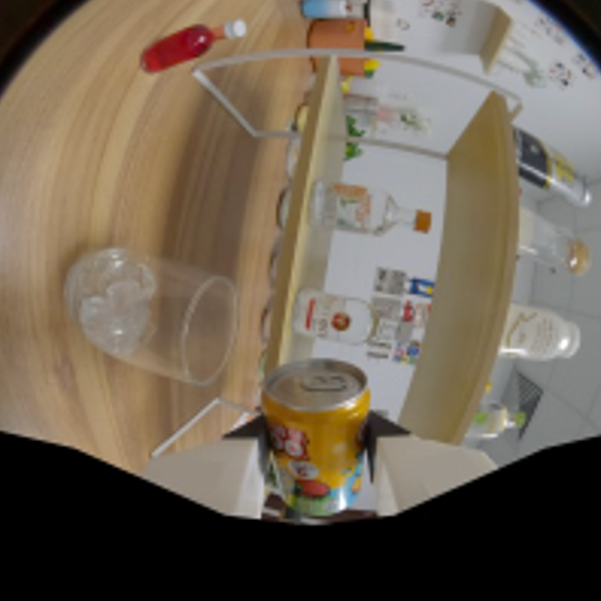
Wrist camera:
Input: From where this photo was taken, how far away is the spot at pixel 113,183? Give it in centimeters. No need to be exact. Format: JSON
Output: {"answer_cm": 17}
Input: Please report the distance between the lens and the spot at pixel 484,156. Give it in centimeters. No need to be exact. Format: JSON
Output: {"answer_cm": 19}
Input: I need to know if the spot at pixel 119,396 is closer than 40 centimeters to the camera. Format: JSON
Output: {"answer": true}
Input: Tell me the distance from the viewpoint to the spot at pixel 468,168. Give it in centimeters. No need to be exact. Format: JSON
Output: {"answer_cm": 23}
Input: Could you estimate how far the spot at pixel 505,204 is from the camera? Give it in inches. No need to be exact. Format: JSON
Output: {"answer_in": 6}
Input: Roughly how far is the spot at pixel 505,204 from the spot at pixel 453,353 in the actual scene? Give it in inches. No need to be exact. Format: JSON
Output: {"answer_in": 6}
